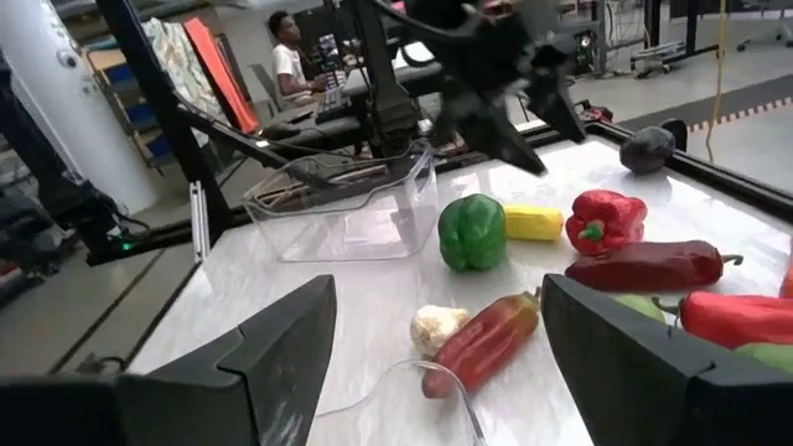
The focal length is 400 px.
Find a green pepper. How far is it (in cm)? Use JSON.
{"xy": [472, 222], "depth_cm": 43.8}
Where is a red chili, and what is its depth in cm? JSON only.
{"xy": [480, 347], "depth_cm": 31.7}
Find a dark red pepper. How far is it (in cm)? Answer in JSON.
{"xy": [604, 227], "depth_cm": 40.6}
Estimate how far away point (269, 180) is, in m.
0.632
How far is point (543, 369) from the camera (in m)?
0.321
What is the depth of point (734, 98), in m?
3.241
